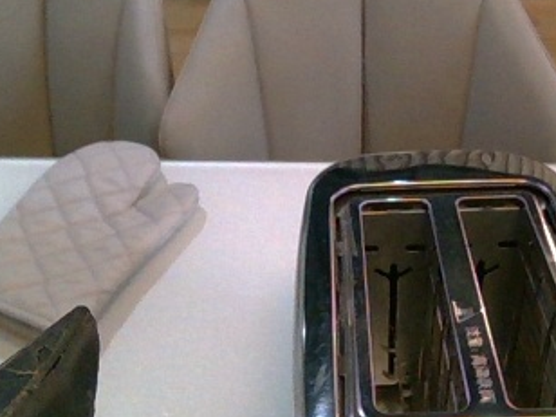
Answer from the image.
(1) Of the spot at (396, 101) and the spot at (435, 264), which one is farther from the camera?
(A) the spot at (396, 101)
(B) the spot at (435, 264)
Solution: (A) the spot at (396, 101)
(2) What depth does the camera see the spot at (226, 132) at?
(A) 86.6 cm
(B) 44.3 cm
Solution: (A) 86.6 cm
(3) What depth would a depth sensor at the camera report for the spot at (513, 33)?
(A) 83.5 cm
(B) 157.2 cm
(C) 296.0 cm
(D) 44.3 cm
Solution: (A) 83.5 cm
